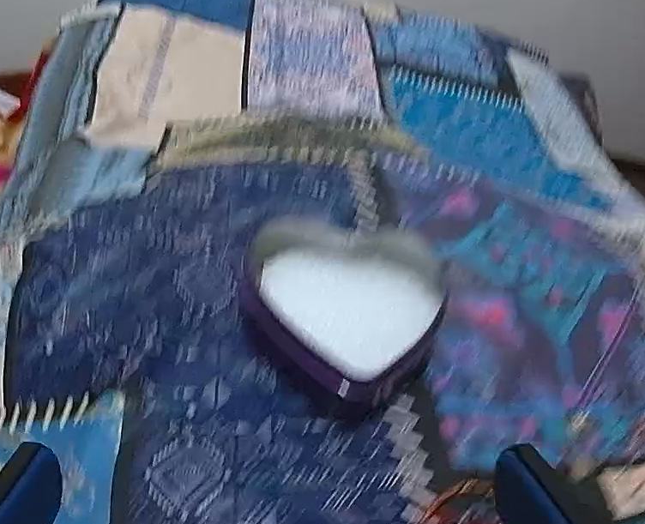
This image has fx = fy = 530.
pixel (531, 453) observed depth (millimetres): 101
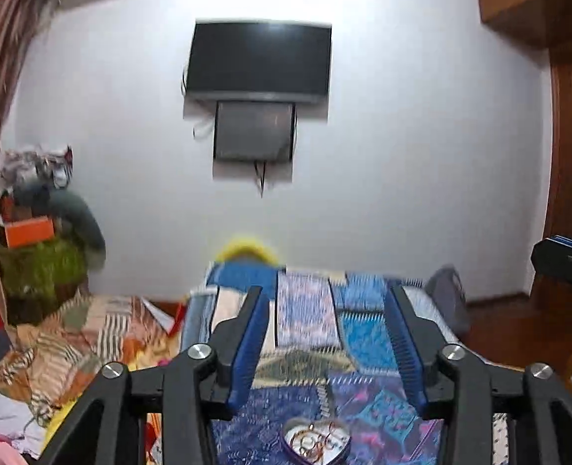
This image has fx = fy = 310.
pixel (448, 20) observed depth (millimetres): 1390
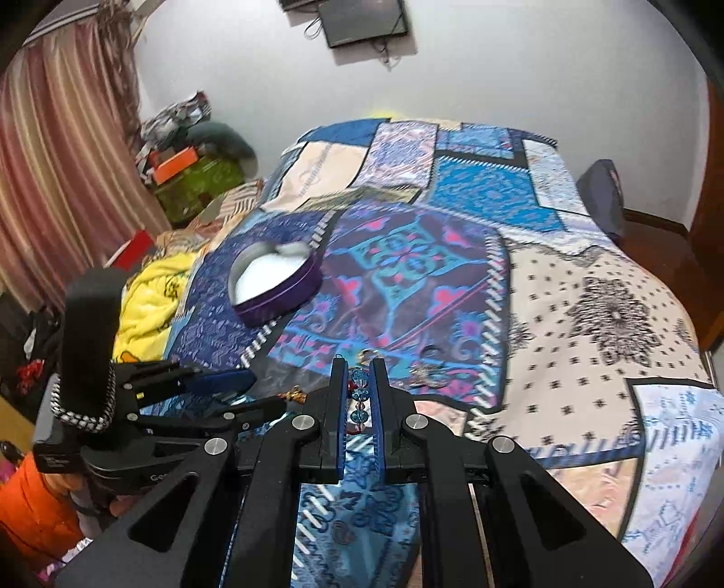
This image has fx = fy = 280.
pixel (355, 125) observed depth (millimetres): 699
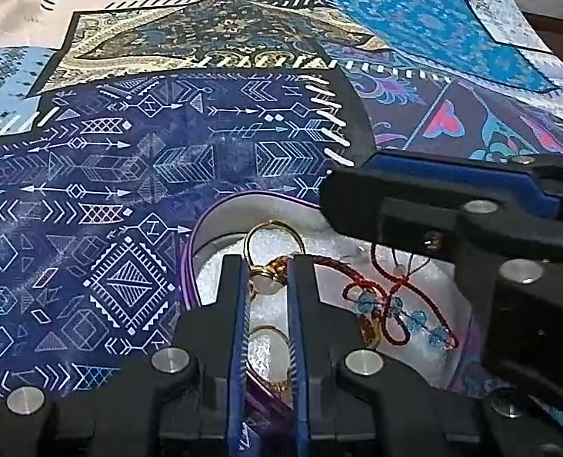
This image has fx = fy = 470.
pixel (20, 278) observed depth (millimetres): 152
